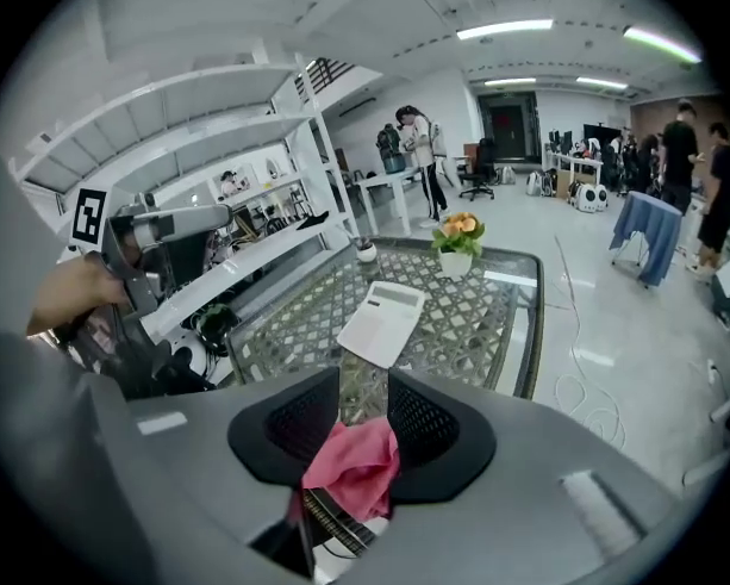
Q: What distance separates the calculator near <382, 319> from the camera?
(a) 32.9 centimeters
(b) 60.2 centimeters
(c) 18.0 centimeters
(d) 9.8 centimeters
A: (a)
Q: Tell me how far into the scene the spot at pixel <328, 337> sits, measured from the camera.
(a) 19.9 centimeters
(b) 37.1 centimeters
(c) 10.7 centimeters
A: (b)
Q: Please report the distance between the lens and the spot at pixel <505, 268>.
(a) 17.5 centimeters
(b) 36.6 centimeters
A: (b)
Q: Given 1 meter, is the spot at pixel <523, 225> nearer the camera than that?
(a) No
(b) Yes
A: (a)
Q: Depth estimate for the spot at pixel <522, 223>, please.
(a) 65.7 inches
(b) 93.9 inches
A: (a)
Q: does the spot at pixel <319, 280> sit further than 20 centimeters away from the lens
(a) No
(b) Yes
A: (b)
